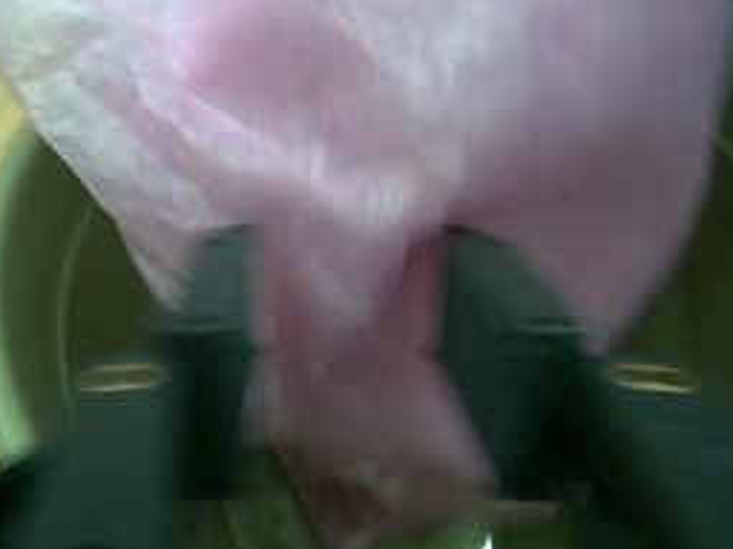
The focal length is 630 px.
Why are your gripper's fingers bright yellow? They aren't yellow; they're dark, nearly black.
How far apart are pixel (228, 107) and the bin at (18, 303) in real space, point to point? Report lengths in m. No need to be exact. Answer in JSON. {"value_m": 0.07}
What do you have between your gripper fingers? A thin, crumpled pink sheet or bag.
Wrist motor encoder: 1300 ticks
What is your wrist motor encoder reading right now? My wrist motor encoder reads 1300 ticks.
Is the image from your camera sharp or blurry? The image is blurry.
